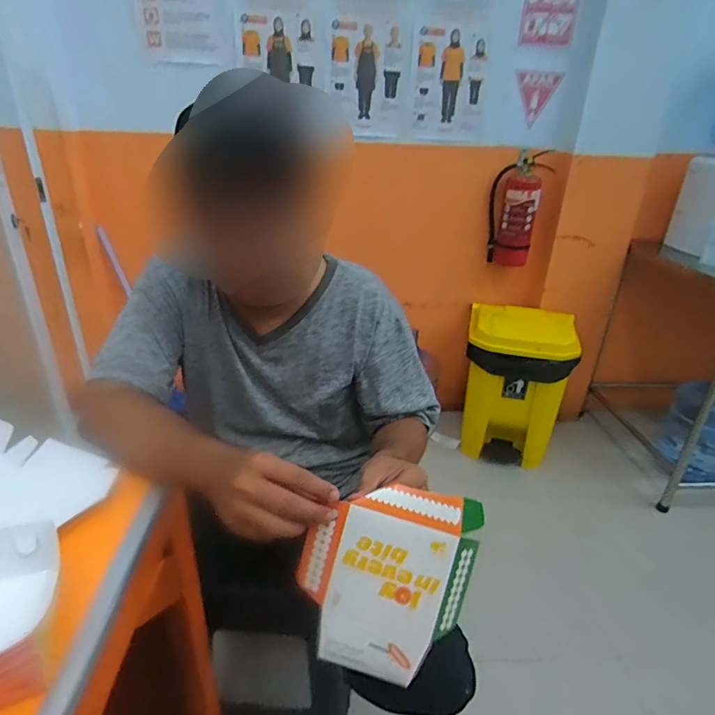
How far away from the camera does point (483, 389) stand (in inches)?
68.59

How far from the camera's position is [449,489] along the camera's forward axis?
1.90m

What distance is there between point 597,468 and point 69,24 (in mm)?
2299

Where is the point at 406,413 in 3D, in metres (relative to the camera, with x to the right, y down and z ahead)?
(0.078, 0.089, 0.737)

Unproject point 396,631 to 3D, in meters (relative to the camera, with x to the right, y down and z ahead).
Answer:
(0.037, 0.259, 0.441)

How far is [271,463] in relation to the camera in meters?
0.43

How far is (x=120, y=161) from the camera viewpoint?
5.200ft

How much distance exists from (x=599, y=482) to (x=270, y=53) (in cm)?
190.2

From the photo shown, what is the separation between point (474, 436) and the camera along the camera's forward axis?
184.6 cm

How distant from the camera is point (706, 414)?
163.9 centimetres

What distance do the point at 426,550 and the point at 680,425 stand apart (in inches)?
66.11

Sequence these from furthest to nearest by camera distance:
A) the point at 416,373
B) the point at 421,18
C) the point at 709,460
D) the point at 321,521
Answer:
1. the point at 709,460
2. the point at 421,18
3. the point at 416,373
4. the point at 321,521

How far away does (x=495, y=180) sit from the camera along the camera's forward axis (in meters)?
1.67

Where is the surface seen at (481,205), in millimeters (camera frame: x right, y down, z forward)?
(465, -570, 1754)

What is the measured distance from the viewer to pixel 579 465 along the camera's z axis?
1.79 metres

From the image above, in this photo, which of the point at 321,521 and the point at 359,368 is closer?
the point at 321,521

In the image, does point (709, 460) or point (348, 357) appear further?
point (709, 460)

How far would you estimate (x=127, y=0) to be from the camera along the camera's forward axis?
4.589 feet

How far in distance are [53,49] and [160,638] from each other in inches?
63.96

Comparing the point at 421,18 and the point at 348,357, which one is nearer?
the point at 348,357

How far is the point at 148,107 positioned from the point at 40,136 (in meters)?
0.35

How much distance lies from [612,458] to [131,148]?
2079 mm

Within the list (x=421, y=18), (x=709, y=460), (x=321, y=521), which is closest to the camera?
(x=321, y=521)
